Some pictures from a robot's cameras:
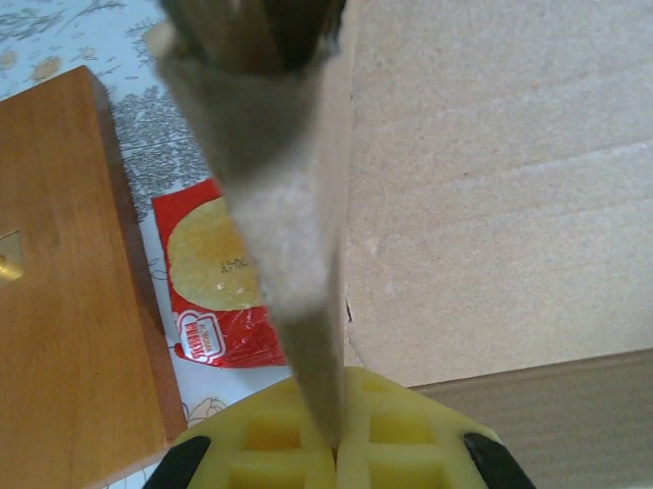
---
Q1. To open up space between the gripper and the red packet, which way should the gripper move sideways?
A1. Right.

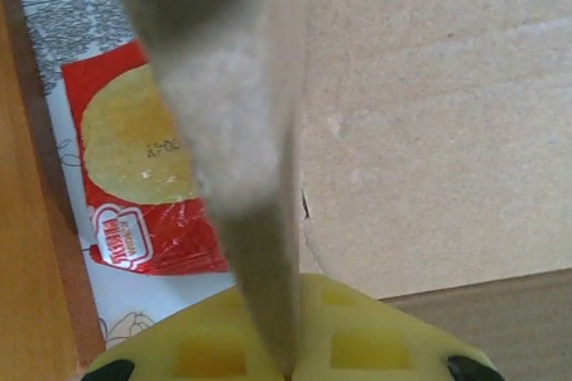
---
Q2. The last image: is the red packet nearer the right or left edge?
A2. Left.

